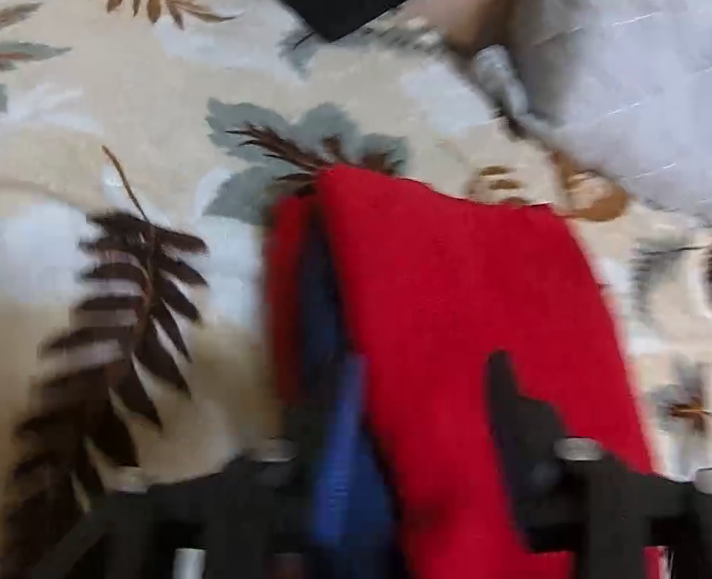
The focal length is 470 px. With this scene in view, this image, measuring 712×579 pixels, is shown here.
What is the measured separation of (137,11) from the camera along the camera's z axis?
24.7 centimetres

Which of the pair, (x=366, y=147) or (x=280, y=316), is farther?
(x=366, y=147)

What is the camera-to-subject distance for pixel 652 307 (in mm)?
402

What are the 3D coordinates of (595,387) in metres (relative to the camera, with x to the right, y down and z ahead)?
(0.130, 0.057, 0.230)

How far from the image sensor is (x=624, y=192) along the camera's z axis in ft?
1.502

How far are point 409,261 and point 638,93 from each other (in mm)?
393

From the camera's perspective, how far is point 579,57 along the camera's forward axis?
14.56 inches

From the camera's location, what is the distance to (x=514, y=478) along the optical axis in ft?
0.256

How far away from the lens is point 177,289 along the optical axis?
18.5cm

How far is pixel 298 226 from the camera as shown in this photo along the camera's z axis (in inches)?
8.66

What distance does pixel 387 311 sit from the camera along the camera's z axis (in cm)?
18.6

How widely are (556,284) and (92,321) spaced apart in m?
0.244

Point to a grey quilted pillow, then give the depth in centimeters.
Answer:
[634,39], 38.5 centimeters

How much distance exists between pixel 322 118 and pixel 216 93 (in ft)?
0.246

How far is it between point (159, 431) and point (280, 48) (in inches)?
10.96

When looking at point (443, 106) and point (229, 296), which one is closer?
point (229, 296)

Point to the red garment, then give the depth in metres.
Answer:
(459,297), 0.212 metres

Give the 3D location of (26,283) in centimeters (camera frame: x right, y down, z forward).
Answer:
(-12.2, 0.1, 14.1)

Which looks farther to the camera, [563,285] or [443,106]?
[443,106]

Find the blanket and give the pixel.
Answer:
[3,61]
